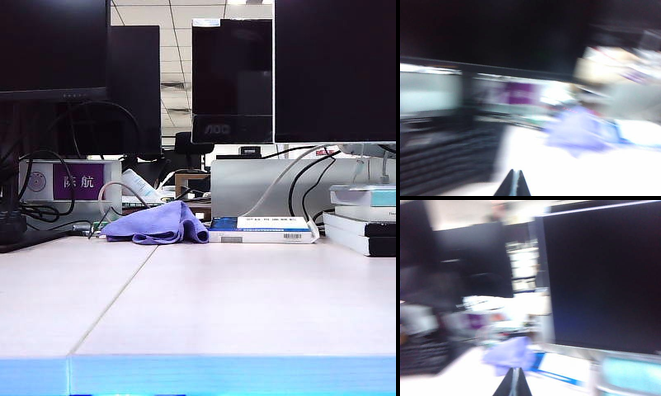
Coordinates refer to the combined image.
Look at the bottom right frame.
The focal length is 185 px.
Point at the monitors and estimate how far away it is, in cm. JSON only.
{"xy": [604, 278], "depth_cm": 39.5}
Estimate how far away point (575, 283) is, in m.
0.42
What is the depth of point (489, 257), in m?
0.75
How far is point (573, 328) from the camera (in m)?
0.46
